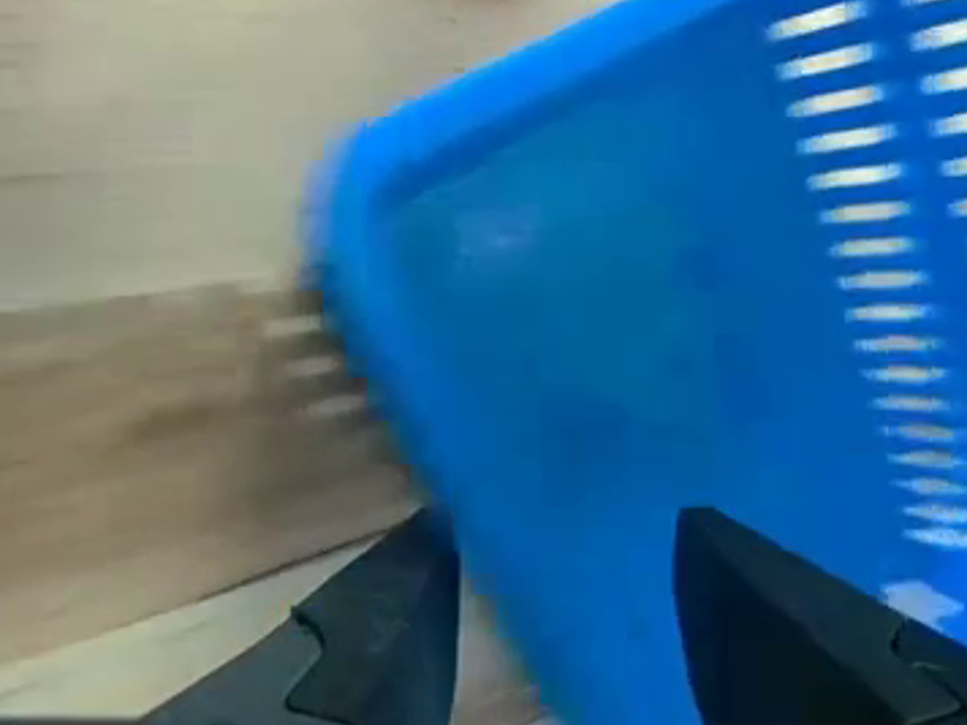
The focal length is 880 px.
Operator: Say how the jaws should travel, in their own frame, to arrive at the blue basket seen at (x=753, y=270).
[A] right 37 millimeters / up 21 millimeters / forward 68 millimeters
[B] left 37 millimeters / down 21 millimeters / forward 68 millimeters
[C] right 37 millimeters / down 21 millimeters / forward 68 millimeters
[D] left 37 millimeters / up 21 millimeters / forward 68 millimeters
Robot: A
